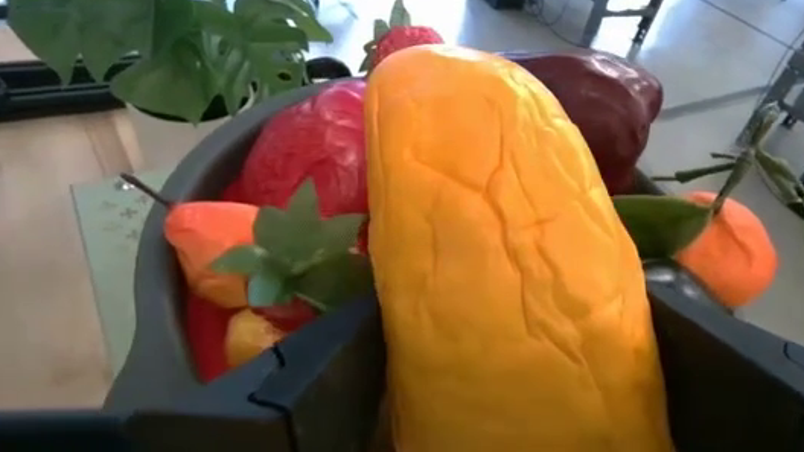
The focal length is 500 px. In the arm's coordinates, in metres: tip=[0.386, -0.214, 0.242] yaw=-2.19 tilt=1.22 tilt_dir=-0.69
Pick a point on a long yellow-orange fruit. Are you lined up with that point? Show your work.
Long yellow-orange fruit: pixel (526, 376)
Spot straight below the gripper: (524, 308)
Offset right in the picture: about -0.006 m
Offset up in the picture: about -0.025 m
Picture right, in the arm's axes = (cos(yaw), sin(yaw)) = (cos(-2.19), sin(-2.19)) = (-0.580, -0.814)
Picture up, in the arm's axes = (-sin(yaw), cos(yaw)) = (0.814, -0.580)
Move = offset right * picture right + offset up * picture up = -0.006 * (-0.580, -0.814) + (-0.025) * (0.814, -0.580) = (-0.017, 0.019) m
Target = tip + move = (0.386, -0.214) + (-0.017, 0.019) = (0.369, -0.195) m
Length of the move = sqrt((-0.017)^2 + 0.019^2) = 0.025 m
Lined up (within 0.02 m)? 0.025 >= 0.02, so no
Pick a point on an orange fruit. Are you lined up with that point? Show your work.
Orange fruit: pixel (731, 256)
Spot straight below the gripper: (524, 308)
Offset right in the picture: about 0.076 m
Offset up in the picture: about 0.045 m
Picture right, in the arm's axes = (cos(yaw), sin(yaw)) = (cos(-2.19), sin(-2.19)) = (-0.580, -0.814)
Picture up, in the arm's axes = (-sin(yaw), cos(yaw)) = (0.814, -0.580)
Move = offset right * picture right + offset up * picture up = 0.076 * (-0.580, -0.814) + 0.045 * (0.814, -0.580) = (-0.007, -0.088) m
Target = tip + move = (0.386, -0.214) + (-0.007, -0.088) = (0.379, -0.302) m
Length of the move = sqrt((-0.007)^2 + (-0.088)^2) = 0.088 m
Lined up (within 0.02 m)? 0.088 >= 0.02, so no
